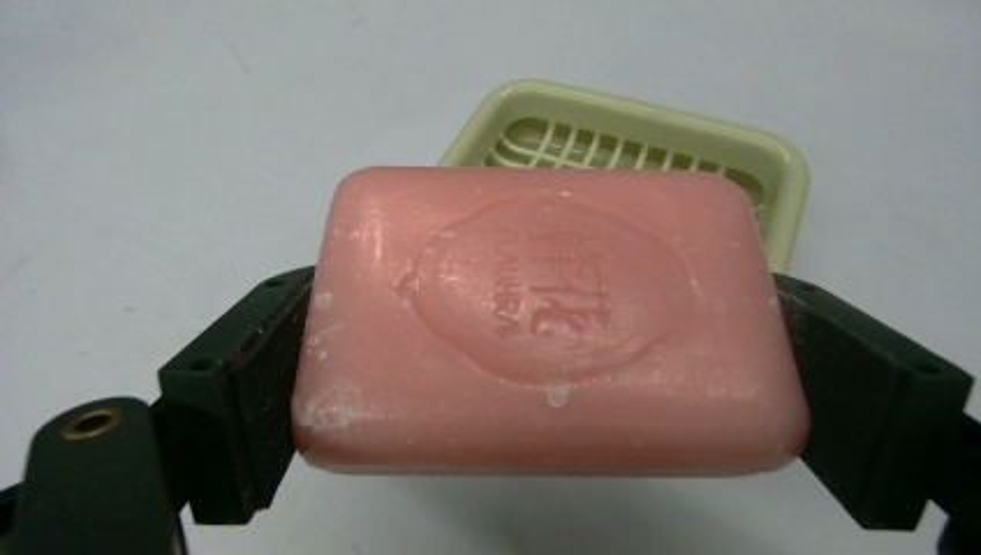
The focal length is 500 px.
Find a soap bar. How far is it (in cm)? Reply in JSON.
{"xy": [547, 338], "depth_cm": 7.1}
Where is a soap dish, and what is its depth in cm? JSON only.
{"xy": [542, 123], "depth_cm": 21.0}
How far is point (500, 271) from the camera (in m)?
0.08
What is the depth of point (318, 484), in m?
0.16
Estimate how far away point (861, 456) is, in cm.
6.8
